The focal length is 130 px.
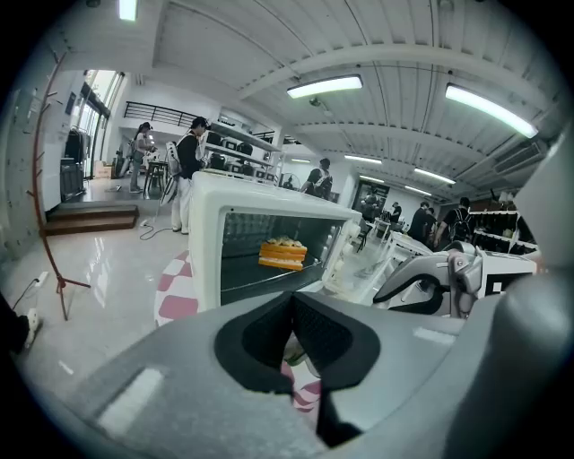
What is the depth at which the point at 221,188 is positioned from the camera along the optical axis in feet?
0.407

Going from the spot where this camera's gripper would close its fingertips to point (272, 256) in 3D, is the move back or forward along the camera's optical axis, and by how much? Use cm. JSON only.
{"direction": "forward", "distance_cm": 20.6}

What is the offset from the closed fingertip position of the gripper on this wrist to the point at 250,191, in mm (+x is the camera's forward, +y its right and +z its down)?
(38, -51, -91)

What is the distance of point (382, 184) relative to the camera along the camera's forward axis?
4.204 metres

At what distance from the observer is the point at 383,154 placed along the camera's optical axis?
3380mm

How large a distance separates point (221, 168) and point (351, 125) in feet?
10.002

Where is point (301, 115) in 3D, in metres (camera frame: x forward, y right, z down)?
(2.796, 0.321, -2.708)

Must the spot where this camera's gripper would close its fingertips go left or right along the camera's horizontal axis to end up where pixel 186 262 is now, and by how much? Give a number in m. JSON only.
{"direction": "left", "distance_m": 0.323}

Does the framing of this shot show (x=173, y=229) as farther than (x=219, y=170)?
No

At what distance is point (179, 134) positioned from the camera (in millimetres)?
3487

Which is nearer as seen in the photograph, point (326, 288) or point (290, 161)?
point (326, 288)

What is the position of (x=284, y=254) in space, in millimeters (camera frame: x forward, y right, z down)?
(317, -10, 71)

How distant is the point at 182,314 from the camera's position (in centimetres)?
20.8

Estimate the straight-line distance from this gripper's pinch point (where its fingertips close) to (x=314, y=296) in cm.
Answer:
1.7

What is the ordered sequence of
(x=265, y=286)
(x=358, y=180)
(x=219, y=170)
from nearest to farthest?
(x=265, y=286)
(x=219, y=170)
(x=358, y=180)

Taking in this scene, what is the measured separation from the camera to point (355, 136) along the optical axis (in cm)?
300.0

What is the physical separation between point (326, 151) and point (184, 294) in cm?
520.5

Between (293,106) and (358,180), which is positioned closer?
(293,106)

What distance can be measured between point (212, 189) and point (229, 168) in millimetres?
2705

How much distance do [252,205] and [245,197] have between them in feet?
0.043

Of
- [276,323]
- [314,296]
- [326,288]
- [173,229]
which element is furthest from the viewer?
[173,229]

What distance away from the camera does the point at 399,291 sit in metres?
0.138

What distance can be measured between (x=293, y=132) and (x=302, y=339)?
14.420 feet

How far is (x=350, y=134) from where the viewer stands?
2953mm

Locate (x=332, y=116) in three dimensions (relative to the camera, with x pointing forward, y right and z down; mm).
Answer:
(2362, 931, -2329)

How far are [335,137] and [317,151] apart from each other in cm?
104.6

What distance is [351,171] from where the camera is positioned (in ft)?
13.835
